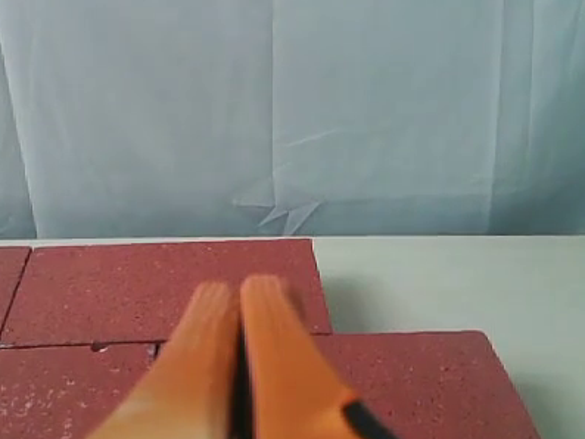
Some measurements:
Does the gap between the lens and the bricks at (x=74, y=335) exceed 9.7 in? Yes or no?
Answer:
yes
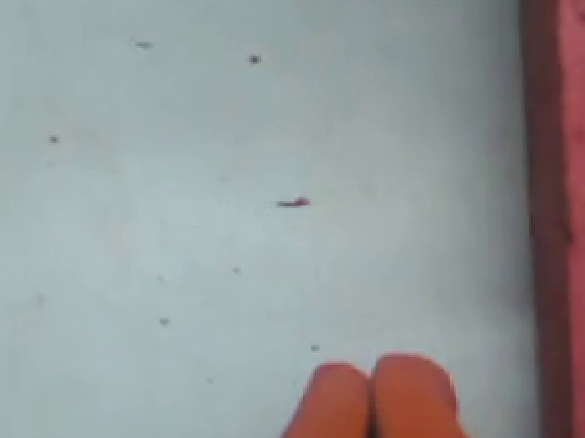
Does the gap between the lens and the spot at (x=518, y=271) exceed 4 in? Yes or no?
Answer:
yes
